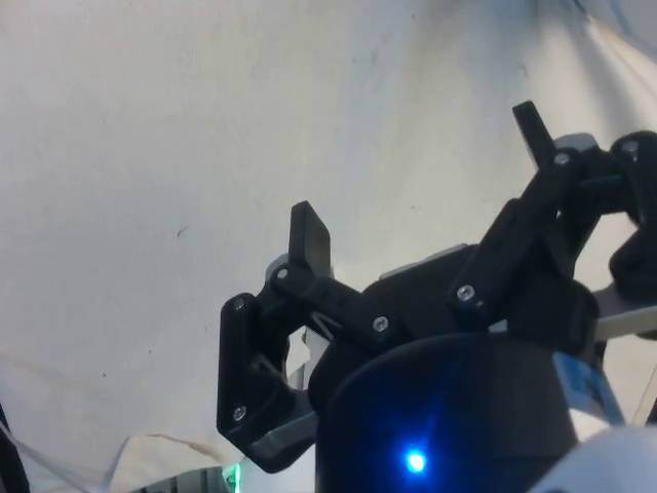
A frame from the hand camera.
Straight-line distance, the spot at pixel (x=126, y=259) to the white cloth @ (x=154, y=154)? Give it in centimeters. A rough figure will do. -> 12 cm
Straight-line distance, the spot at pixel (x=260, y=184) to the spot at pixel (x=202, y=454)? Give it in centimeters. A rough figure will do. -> 40 cm
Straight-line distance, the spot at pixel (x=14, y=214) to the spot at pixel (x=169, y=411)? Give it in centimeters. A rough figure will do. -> 30 cm
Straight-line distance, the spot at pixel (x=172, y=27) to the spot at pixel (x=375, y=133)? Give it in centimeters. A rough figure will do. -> 19 cm
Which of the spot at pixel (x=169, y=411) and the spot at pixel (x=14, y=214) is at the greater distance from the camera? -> The spot at pixel (x=169, y=411)
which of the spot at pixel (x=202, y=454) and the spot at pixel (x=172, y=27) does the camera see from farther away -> The spot at pixel (x=202, y=454)
